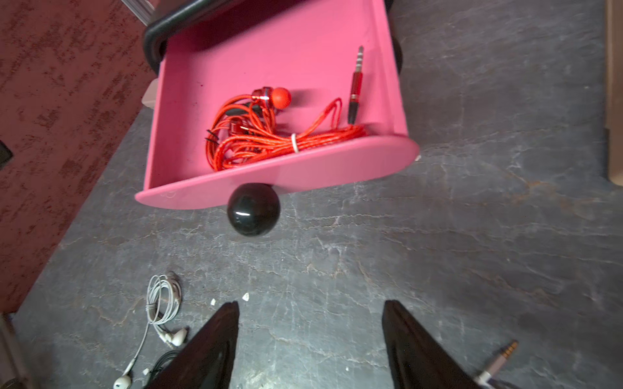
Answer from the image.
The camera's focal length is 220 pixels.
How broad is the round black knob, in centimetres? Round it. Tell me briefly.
3 centimetres or so.
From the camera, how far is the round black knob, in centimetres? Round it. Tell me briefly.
Close to 12 centimetres.
